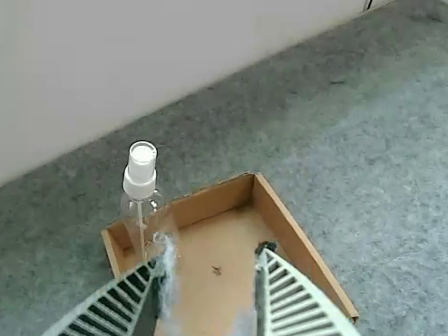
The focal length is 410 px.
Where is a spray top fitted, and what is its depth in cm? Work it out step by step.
Position in the image: (140, 170)
Edges: (125, 170), (155, 171)
Size in pixels = √((155 − 125)² + (171 − 170)²) = 30 px
True size ≈ 2.0 cm
Depth = focal length × true size ÷ size in pixels = 410 × 2.0 ÷ 30 = 27.3 cm
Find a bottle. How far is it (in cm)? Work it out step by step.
Position in the image: (146, 212)
Edges: (120, 206), (163, 196)
Size in pixels = √((163 − 120)² + (206 − 196)²) = 44 px
True size ≈ 3.3 cm
Depth = focal length × true size ÷ size in pixels = 410 × 3.3 ÷ 44 = 30.8 cm
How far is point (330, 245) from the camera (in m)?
0.367
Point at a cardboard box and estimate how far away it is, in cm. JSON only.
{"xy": [225, 218], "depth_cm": 39.6}
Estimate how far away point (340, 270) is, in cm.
35.2
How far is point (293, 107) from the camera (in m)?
0.486
